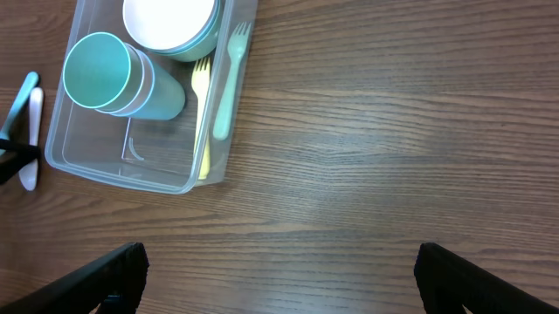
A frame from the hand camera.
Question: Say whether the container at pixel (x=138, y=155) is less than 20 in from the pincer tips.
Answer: Yes

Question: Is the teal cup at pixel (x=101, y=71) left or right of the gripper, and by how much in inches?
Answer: 7.6 in left

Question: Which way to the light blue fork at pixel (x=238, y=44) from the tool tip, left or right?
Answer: Left

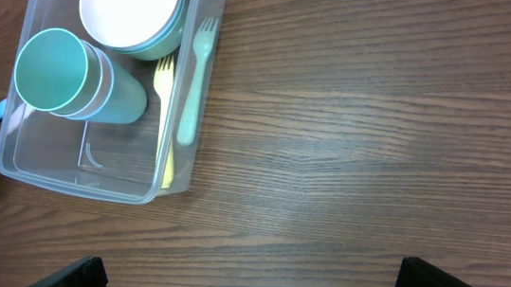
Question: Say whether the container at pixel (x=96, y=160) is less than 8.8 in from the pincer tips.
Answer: No

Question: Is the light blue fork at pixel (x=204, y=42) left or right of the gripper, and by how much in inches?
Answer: 1.8 in left

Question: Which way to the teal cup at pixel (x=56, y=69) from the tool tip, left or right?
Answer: Left

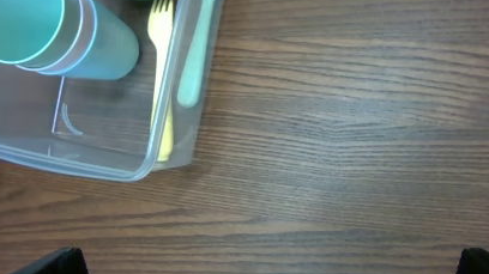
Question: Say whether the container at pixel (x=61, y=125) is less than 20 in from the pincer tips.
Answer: Yes

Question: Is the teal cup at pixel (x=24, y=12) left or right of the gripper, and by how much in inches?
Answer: 7.6 in left

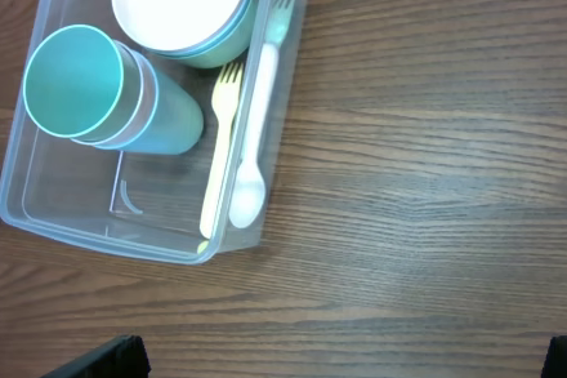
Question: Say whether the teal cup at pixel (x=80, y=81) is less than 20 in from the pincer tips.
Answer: Yes

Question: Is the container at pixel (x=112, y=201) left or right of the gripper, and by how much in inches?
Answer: 8.6 in left

